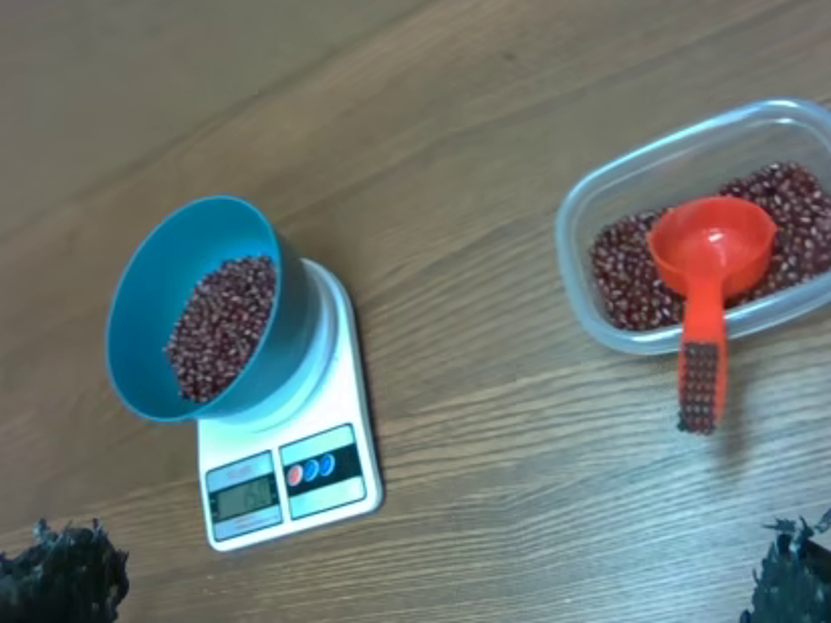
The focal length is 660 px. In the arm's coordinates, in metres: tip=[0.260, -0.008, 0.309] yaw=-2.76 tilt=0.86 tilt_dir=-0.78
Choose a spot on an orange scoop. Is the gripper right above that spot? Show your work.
Orange scoop: at (715, 234)
Spot straight below the gripper: (685, 559)
Gap right in the image ≈ 0.040 m
Gap up in the image ≈ 0.172 m
Image right, in the arm's axes = (cos(yaw), sin(yaw)) = (cos(-2.76), sin(-2.76)) = (-0.928, -0.372)
Image up, in the arm's axes = (-sin(yaw), cos(yaw)) = (0.372, -0.928)
Move = gap right · image right + gap up · image up = 0.040 · (-0.928, -0.372) + 0.172 · (0.372, -0.928) = (0.027, -0.174) m
Goal = tip + move = (0.260, -0.008) + (0.027, -0.174) = (0.287, -0.182) m
Distance to move = √(0.027² + (-0.174)²) = 0.176 m
Lined up (within 0.02 m)? 0.176 ≥ 0.02, so no
